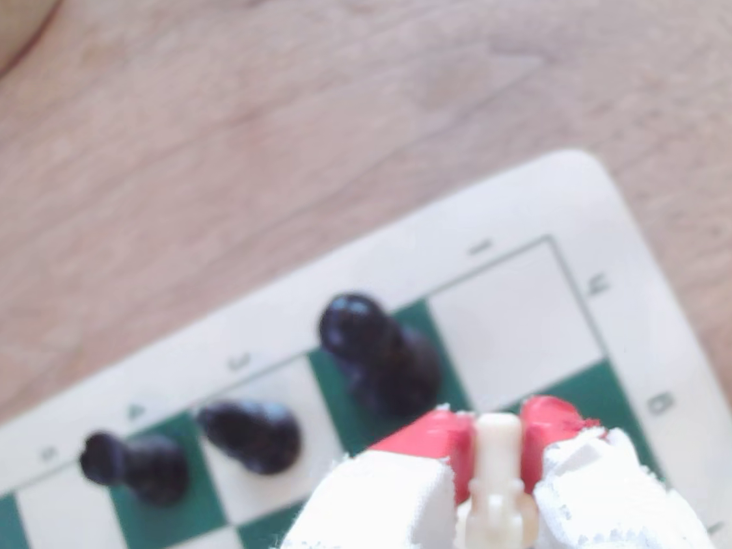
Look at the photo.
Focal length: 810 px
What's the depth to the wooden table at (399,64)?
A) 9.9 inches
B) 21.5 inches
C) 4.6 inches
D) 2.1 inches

A

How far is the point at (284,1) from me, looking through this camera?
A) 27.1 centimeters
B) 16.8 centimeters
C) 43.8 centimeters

A

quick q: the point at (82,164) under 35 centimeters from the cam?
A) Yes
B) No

A

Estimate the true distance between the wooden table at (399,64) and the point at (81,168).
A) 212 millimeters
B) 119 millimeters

B

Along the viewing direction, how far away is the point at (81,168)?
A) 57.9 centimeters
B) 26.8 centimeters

B

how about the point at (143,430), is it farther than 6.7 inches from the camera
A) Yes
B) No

A

